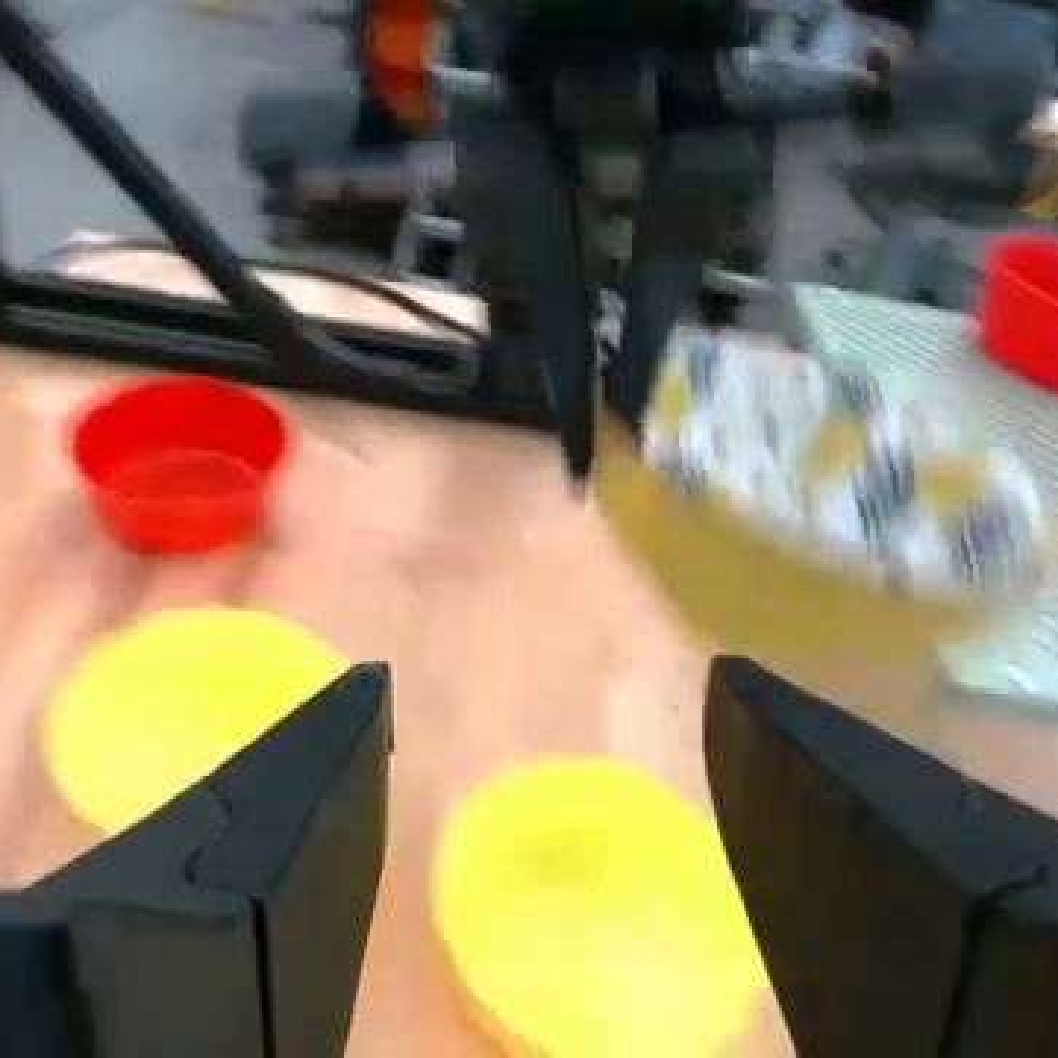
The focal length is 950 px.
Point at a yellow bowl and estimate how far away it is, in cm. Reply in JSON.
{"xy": [198, 677], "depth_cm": 42.1}
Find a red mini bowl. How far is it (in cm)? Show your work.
Pixel: (180, 439)
Edges: (77, 464), (280, 464)
Apparent size = 280 - 77 = 203 px
Actual size ~ 10.8 cm
Depth = focal length * actual size / apparent size = 950 * 10.8 / 203 = 50.5 cm
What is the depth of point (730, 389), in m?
0.225
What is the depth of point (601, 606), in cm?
52.0
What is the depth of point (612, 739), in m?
0.451
